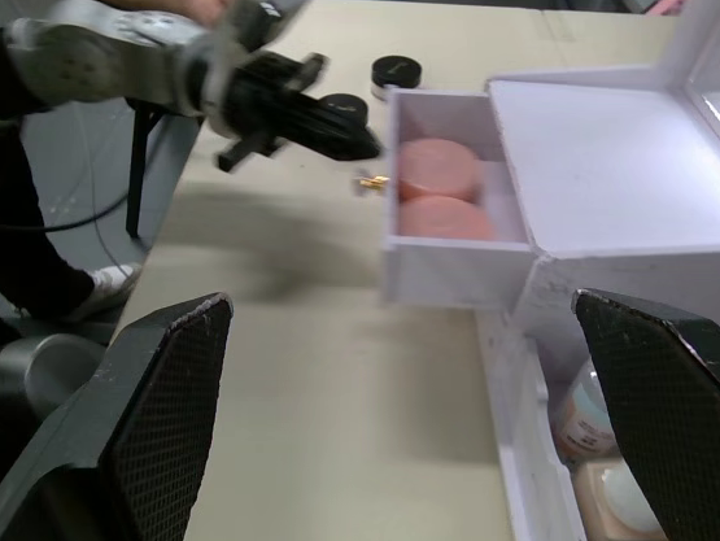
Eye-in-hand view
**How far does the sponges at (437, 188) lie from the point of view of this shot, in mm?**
305

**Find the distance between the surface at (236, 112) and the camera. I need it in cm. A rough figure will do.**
32

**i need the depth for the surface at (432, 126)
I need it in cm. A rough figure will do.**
35

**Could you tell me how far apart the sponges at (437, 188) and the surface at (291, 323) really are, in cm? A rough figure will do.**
13

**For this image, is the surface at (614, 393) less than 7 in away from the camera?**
Yes.

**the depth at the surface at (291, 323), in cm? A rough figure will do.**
35

